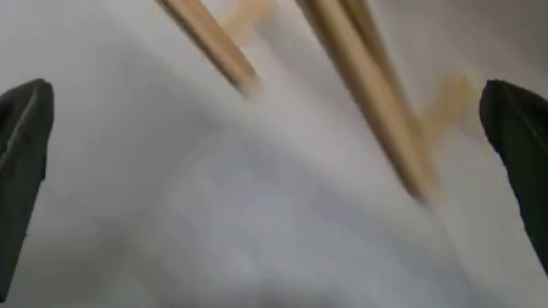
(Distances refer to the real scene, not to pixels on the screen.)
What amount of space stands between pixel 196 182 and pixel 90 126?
0.799 ft

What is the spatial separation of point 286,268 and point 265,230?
0.207ft

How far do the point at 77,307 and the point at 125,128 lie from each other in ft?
1.027

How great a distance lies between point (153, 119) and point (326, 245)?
0.932 ft

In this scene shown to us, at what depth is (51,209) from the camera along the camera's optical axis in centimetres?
71.6

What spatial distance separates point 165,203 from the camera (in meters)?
0.864

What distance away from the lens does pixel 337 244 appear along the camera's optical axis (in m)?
0.780

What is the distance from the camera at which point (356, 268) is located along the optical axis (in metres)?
0.758

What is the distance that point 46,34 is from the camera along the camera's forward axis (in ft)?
1.857

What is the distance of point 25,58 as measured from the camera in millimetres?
567

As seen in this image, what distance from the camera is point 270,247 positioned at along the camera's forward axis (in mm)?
815

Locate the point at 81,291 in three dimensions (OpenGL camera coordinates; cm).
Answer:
(-28.3, -20.1, -84.0)

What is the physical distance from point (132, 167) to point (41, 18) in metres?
0.271

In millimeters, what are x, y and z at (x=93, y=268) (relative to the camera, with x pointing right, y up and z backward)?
(-263, -167, -833)

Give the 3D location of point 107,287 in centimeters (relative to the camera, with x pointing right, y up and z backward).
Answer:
(-25.5, -20.4, -87.8)

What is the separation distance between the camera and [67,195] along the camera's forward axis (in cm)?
72.0

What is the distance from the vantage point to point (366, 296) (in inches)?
29.26
